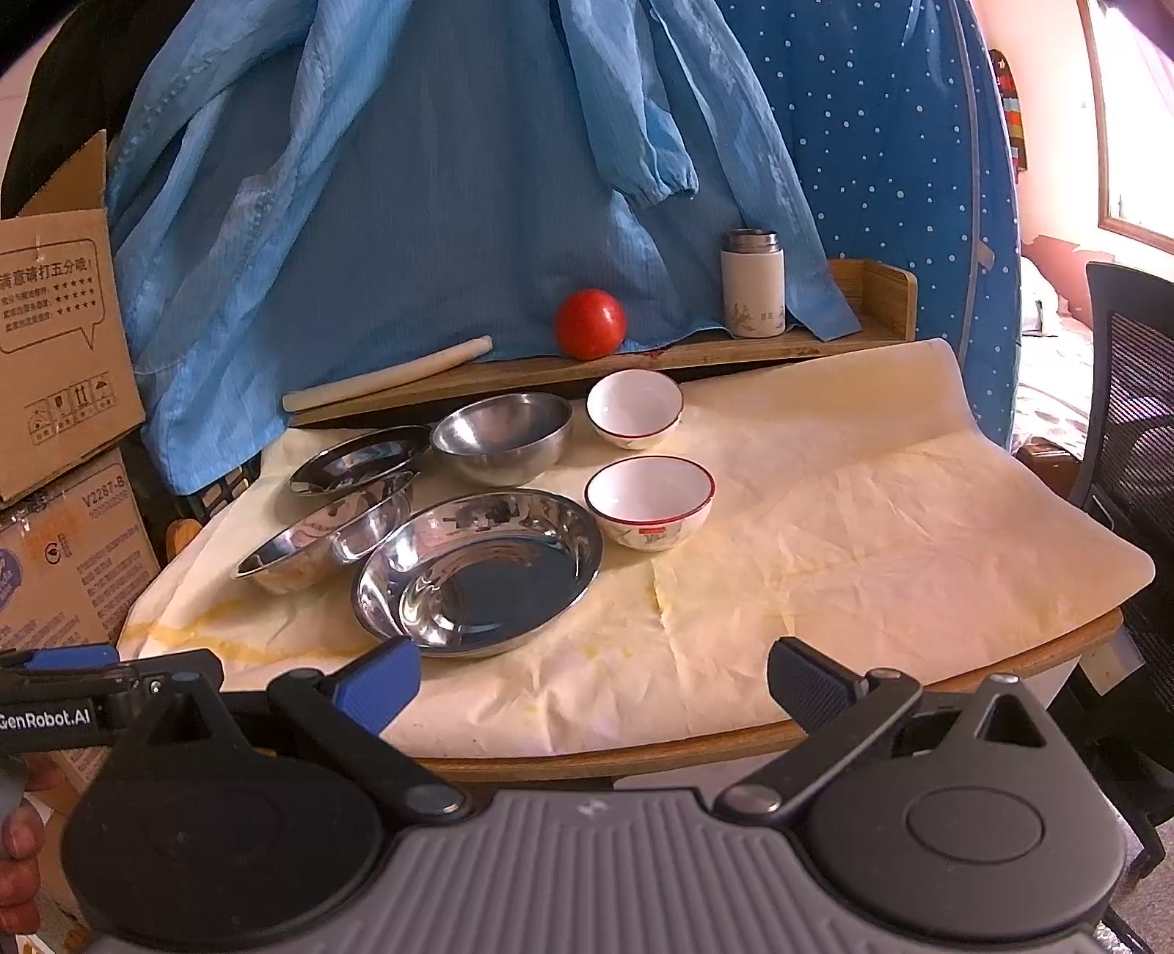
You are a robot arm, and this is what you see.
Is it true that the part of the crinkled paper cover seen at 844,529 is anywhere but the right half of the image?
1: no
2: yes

1

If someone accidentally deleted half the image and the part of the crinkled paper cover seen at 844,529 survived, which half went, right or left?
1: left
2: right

1

